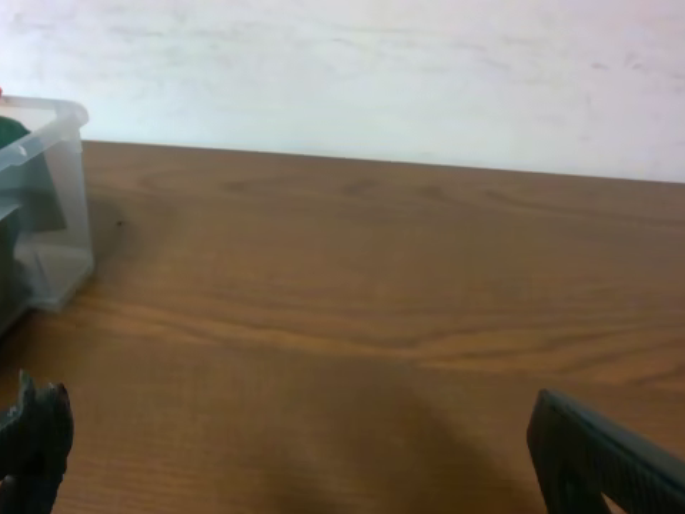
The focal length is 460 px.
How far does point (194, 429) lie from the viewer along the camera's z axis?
0.890 feet

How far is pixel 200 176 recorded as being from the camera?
54.4 cm

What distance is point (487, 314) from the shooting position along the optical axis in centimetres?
38.0

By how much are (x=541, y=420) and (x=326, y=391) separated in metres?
0.22

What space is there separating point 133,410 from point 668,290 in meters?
0.44

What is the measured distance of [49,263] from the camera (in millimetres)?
329

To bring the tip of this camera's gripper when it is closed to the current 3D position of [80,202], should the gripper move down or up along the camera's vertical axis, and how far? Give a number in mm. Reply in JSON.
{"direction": "up", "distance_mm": 78}

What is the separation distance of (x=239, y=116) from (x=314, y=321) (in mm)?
355

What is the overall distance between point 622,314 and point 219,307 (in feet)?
1.07

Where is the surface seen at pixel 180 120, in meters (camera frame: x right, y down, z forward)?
(-0.217, -0.182, 0.600)

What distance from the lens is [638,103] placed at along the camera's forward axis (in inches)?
22.77

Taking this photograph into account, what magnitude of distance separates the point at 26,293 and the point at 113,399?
0.376 ft

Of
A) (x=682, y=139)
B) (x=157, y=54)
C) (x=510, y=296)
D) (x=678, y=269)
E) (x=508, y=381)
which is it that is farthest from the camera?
(x=682, y=139)

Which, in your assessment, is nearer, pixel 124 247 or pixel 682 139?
pixel 124 247

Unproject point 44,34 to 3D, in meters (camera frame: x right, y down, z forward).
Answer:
(-0.373, -0.279, 0.542)

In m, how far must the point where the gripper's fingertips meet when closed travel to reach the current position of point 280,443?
0.19

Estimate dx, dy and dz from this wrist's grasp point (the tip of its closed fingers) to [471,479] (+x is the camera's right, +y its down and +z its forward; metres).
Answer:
(0.080, 0.089, 0.170)

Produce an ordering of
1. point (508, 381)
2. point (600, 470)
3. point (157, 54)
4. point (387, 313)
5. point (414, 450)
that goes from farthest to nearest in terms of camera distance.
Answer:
point (157, 54) → point (387, 313) → point (508, 381) → point (414, 450) → point (600, 470)

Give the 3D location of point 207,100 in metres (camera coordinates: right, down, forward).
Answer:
(-0.175, -0.203, 0.585)

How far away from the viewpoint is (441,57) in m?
0.55

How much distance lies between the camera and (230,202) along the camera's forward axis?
1.629 ft

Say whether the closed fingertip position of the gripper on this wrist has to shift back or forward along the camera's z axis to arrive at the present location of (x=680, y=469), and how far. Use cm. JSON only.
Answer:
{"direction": "back", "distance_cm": 2.7}

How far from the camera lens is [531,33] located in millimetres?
539

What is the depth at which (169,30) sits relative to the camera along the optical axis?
0.54m

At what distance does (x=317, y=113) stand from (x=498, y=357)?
1.265 ft

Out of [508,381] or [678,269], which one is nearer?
[508,381]
